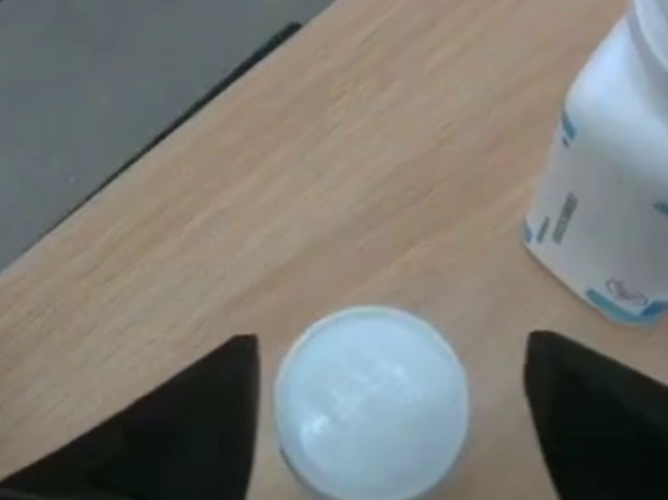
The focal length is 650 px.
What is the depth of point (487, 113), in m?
0.162
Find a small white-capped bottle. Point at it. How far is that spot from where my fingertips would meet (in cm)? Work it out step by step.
Where the fingertips would meet: pixel (391, 364), depth ≈ 11.0 cm
Small white-capped bottle: pixel (371, 405), depth ≈ 8.3 cm
Ahead = object depth − fingertip depth = 8.3 − 11.0 = -2.7 cm
Right of the fingertips ≈ -0.5 cm
Down from the fingertips ≈ 0.1 cm
Total distance = √(ahead² + right² + down²) = √((-2.7)² + (-0.5)² + 0.1²) = 2.7 cm
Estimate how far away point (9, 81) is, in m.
1.409
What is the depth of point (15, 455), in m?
0.146
